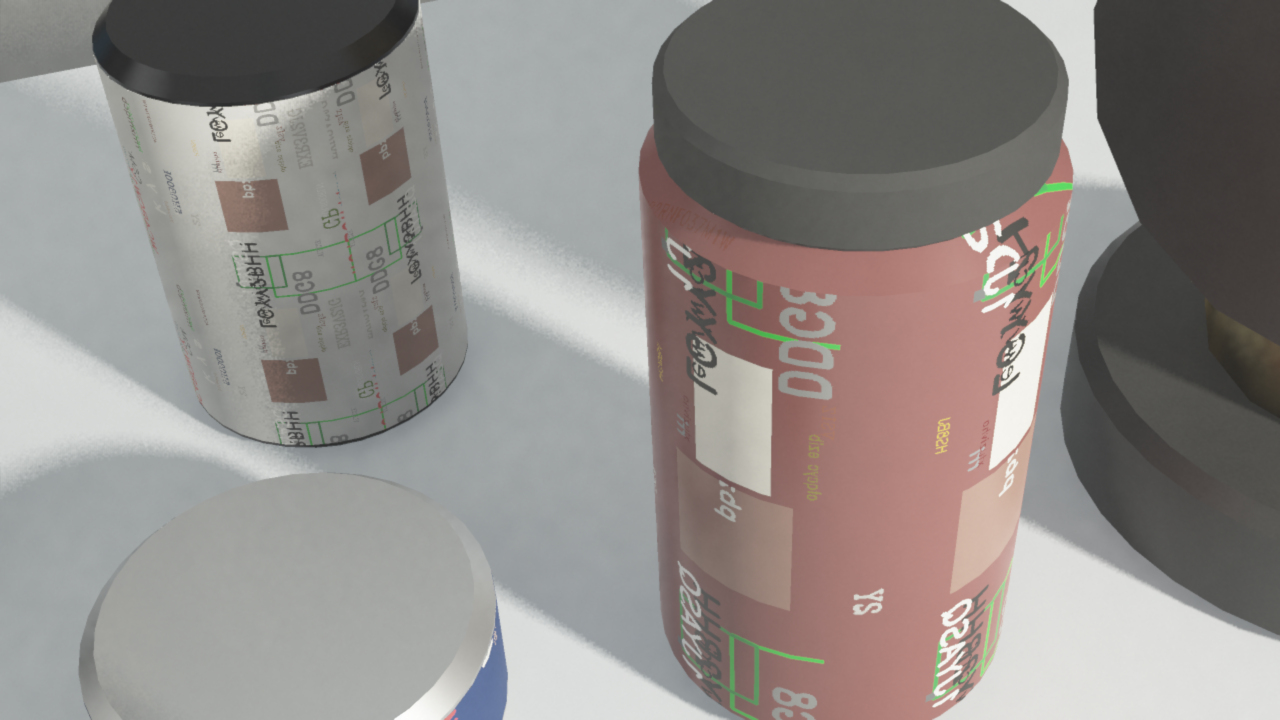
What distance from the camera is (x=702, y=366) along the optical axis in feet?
0.944

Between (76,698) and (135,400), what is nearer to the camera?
(76,698)

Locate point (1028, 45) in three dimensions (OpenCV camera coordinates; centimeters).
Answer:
(6.6, -5.3, 27.9)

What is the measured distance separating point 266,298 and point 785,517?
5.81 inches

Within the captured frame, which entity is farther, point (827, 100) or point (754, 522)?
point (754, 522)

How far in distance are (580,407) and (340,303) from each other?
0.073 meters

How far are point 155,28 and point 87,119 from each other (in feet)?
0.634

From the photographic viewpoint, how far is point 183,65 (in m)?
0.353

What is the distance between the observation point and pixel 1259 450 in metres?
0.358

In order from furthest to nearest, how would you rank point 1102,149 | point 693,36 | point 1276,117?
1. point 1102,149
2. point 1276,117
3. point 693,36

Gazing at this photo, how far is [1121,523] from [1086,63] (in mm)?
215

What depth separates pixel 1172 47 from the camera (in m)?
0.320

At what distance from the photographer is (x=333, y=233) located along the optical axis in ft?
1.232

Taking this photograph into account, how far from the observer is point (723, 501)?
1.003 ft

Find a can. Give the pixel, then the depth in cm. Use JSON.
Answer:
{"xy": [292, 206], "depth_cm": 36.7}

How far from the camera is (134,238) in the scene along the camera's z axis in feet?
1.615

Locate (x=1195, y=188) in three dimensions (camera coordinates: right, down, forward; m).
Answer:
(0.112, -0.035, 0.331)

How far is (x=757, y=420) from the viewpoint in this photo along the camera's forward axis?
28.6cm
